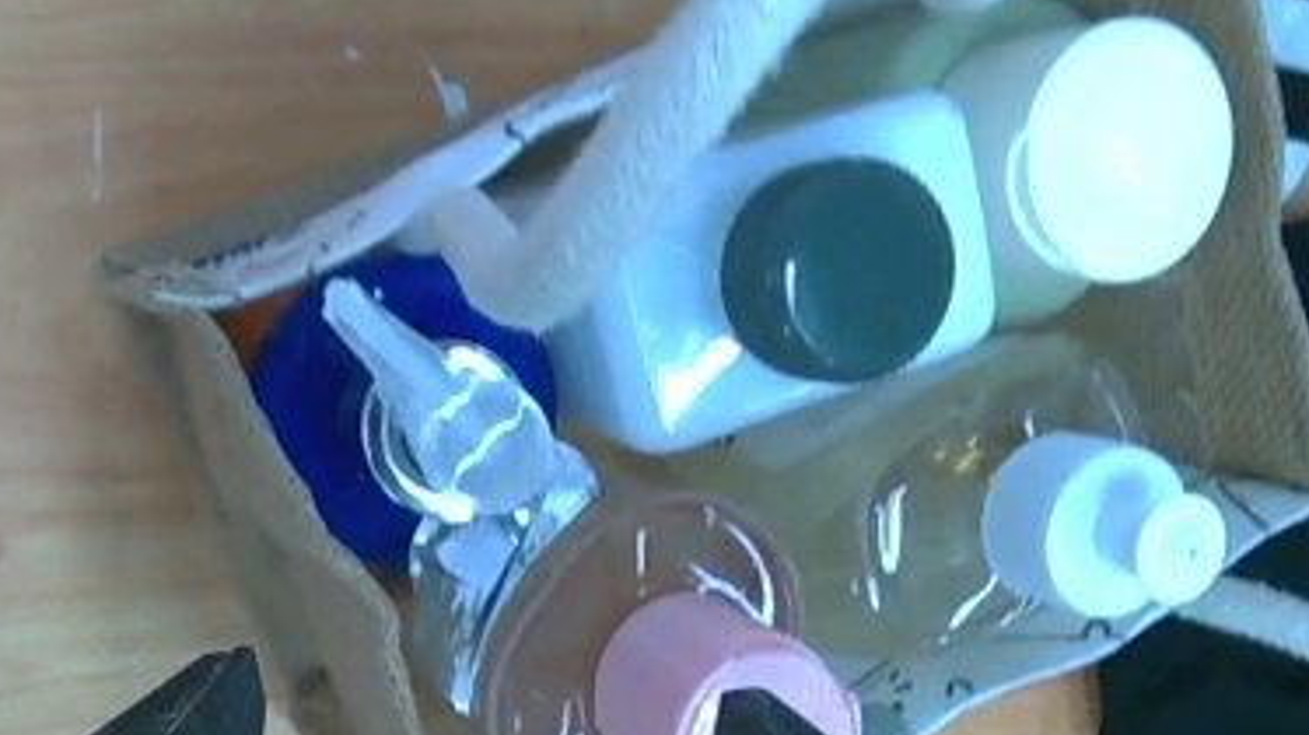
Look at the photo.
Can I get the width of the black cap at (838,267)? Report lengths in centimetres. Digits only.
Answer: 3.7
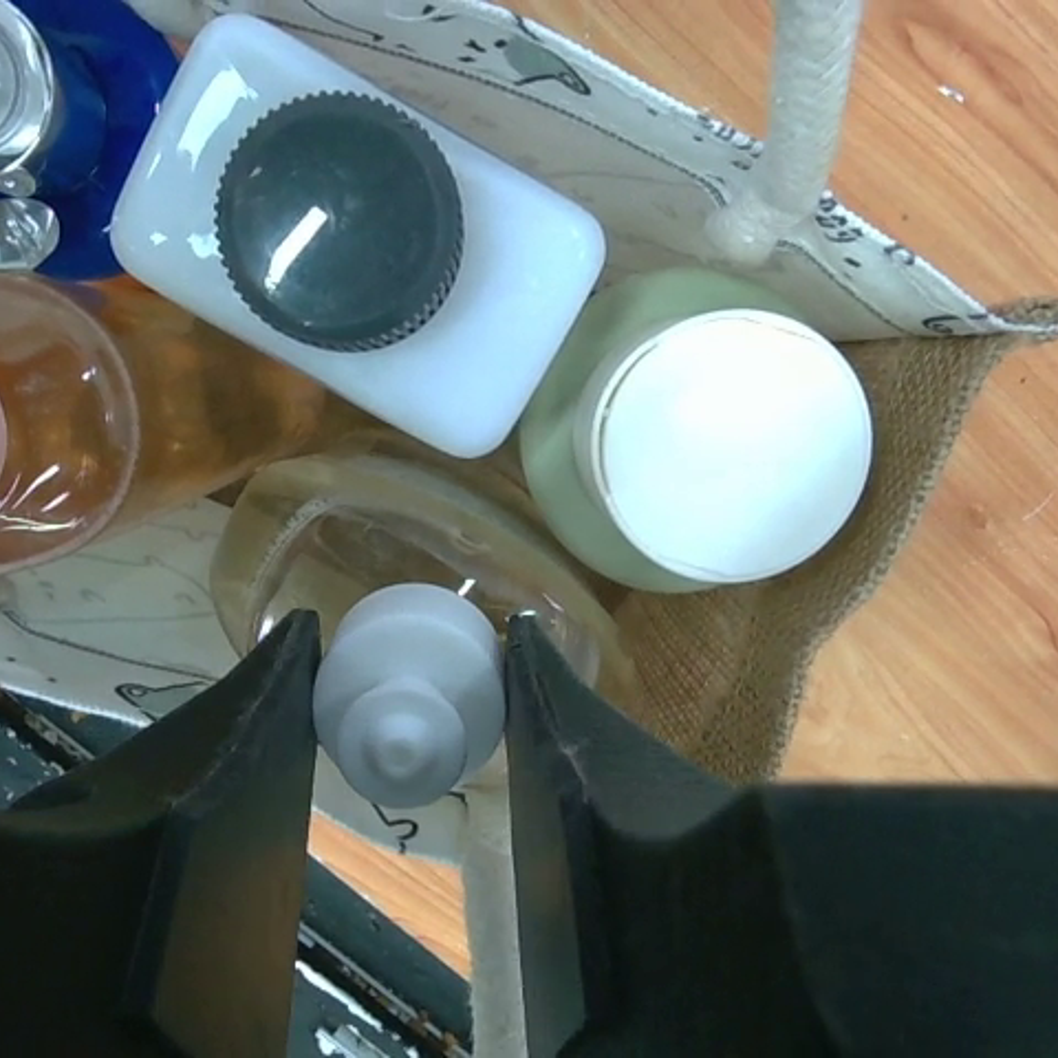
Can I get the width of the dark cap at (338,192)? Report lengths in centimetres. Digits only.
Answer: 3.4
